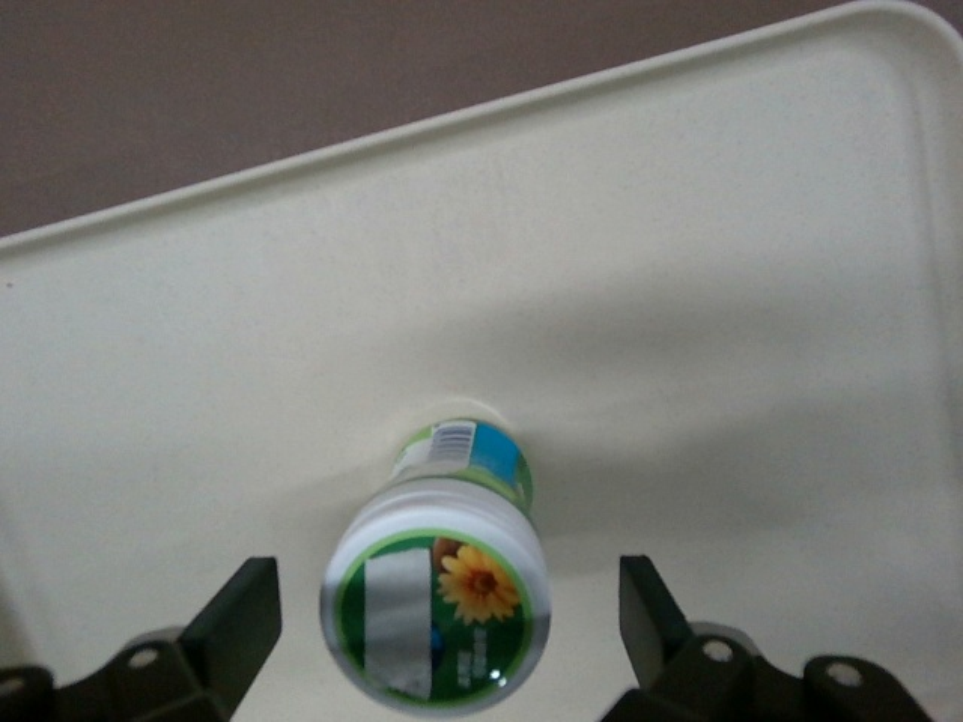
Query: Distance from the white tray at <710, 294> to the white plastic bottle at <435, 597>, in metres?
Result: 0.137 metres
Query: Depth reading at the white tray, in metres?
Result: 0.201 metres
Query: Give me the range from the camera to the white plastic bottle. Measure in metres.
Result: 0.131 metres
